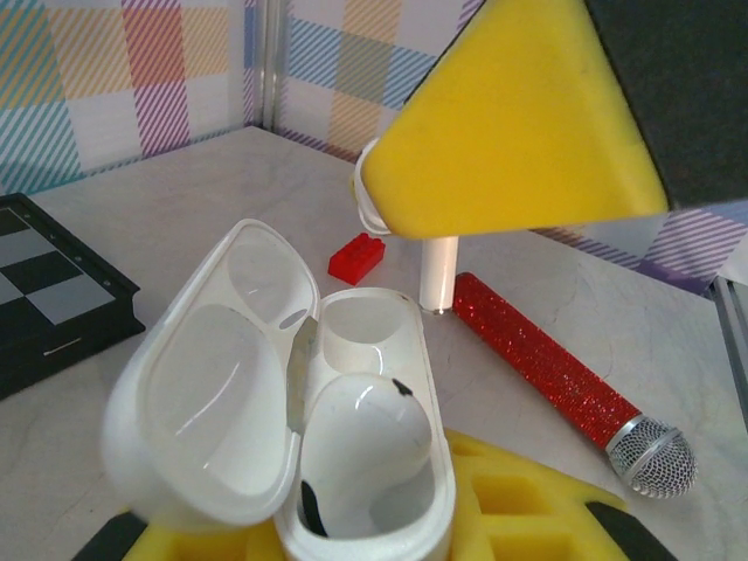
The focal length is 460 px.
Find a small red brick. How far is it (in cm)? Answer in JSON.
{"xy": [358, 256], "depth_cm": 45.7}
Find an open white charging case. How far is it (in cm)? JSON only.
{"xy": [387, 351], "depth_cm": 8.0}
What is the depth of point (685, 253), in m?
0.62
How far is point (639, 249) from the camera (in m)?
0.64
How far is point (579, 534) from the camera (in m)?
0.06
